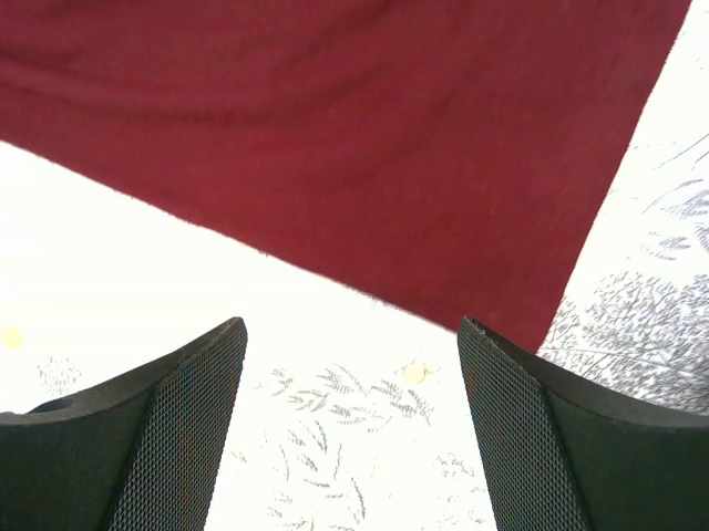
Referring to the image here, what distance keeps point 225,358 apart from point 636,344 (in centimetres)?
18.5

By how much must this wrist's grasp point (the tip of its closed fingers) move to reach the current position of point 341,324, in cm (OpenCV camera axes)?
(-0.6, 1.0, 8.7)

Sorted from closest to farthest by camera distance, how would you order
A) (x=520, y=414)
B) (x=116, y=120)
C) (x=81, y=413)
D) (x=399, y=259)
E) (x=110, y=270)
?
1. (x=81, y=413)
2. (x=520, y=414)
3. (x=399, y=259)
4. (x=116, y=120)
5. (x=110, y=270)

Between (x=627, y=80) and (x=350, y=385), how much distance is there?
0.196 metres

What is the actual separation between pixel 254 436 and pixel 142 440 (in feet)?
0.653

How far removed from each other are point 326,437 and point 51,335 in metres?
0.199

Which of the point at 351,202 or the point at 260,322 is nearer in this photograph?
the point at 351,202

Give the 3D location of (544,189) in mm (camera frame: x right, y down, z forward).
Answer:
(87, -37, 199)

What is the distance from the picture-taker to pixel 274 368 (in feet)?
0.824

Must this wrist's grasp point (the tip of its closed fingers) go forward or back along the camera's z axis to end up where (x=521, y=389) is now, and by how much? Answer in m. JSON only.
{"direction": "back", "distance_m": 0.057}

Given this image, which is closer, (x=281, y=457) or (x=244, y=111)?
(x=244, y=111)

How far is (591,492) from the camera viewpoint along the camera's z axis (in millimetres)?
65

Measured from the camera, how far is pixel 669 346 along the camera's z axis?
0.647 feet

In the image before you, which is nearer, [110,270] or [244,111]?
[244,111]

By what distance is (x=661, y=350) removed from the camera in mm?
198

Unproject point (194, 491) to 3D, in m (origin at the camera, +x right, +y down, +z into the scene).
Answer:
(-0.038, 0.052, 0.102)

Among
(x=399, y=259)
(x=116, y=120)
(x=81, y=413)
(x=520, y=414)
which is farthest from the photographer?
(x=116, y=120)

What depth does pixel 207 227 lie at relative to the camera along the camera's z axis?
0.807ft

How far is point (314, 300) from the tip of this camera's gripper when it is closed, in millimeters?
91

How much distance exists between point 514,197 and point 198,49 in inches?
6.98

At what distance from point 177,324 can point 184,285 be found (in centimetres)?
2.5

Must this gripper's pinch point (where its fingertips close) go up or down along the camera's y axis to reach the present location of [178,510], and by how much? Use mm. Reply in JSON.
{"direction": "down", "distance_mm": 33}

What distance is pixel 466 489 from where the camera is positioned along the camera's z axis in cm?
23.4

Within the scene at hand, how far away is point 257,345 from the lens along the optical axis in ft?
0.824

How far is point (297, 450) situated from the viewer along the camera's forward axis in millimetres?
257

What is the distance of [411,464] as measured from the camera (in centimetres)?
24.0

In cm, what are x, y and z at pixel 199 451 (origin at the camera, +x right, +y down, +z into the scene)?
(-3.8, 4.4, 10.6)
